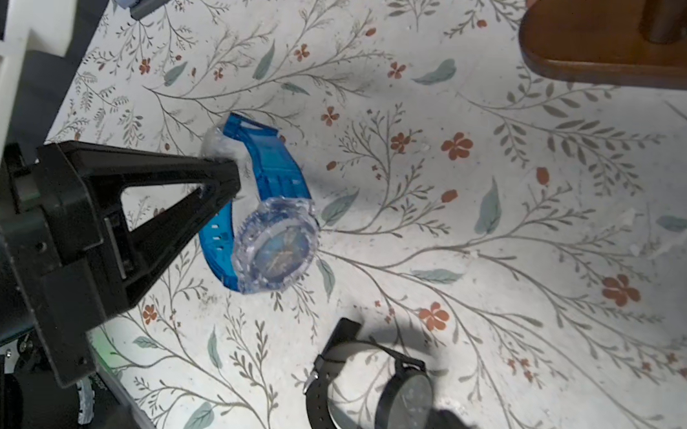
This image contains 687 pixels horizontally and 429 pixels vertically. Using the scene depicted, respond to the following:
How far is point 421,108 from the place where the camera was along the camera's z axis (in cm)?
29.3

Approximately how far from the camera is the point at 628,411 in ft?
0.741

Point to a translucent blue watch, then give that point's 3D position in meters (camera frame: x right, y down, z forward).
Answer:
(276, 242), at (-0.026, 0.009, 0.161)

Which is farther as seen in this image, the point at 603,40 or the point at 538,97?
the point at 538,97

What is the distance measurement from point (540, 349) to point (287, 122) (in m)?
0.215

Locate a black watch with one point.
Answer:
(373, 419)

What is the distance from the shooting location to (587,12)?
248mm

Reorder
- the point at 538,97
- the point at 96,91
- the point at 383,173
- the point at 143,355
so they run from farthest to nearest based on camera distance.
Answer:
the point at 96,91 > the point at 143,355 > the point at 383,173 > the point at 538,97

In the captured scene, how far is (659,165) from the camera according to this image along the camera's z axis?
239mm

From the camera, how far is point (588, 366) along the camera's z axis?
0.770ft

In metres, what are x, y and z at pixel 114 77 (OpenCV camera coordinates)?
(-0.257, -0.143, 0.444)

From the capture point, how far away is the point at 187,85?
1.280 ft

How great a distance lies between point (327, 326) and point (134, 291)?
5.65 inches

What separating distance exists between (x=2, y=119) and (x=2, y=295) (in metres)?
0.056

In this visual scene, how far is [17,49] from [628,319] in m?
0.278

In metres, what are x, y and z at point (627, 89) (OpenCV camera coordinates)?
(0.147, -0.063, 0.250)

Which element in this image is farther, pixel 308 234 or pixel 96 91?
pixel 96 91

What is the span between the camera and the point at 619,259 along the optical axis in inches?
9.37

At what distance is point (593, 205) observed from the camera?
246 millimetres
